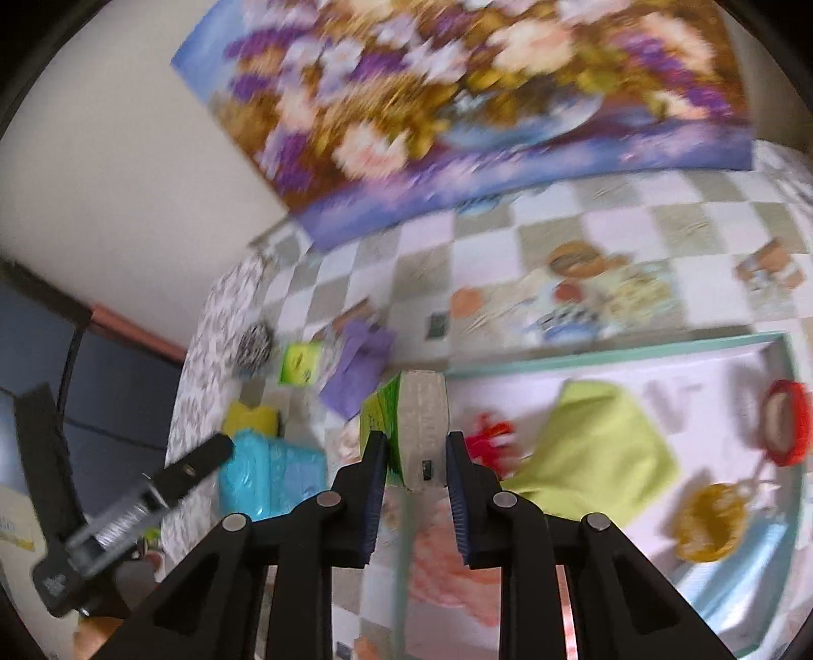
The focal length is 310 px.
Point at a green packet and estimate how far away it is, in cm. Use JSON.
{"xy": [407, 408], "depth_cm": 11.7}
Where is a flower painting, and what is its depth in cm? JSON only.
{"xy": [374, 113], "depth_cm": 24.3}
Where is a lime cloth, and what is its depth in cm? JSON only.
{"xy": [599, 457], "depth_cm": 14.7}
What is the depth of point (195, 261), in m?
0.64
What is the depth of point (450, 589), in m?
0.14
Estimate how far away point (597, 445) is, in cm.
15.1
